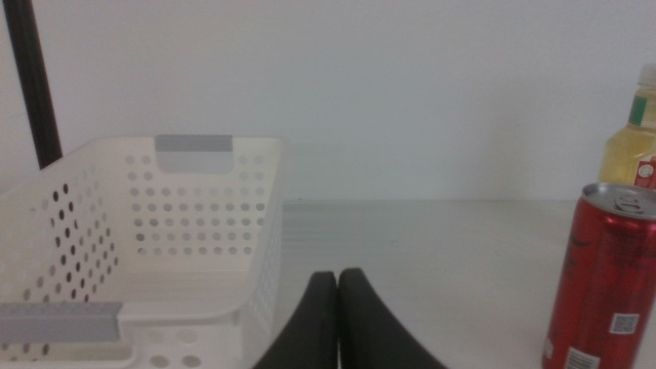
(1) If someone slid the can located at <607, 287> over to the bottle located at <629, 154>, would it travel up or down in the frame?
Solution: up
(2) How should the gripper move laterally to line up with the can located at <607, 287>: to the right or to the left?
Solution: right
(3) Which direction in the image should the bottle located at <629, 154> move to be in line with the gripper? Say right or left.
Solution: left
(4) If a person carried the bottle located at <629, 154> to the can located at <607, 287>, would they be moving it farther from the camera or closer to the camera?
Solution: closer
